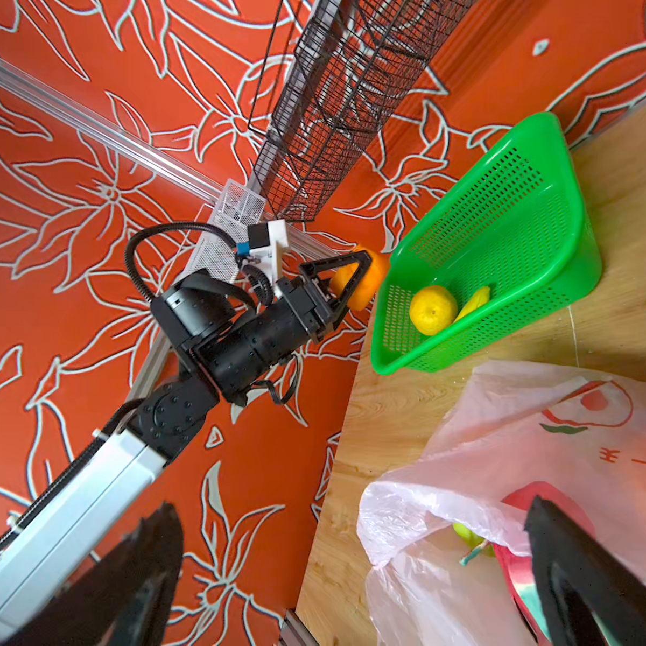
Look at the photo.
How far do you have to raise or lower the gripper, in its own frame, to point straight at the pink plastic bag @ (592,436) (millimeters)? Down by 101 mm
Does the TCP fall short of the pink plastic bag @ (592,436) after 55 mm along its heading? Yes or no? Yes
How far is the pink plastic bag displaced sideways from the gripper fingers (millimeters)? Right by 170 mm
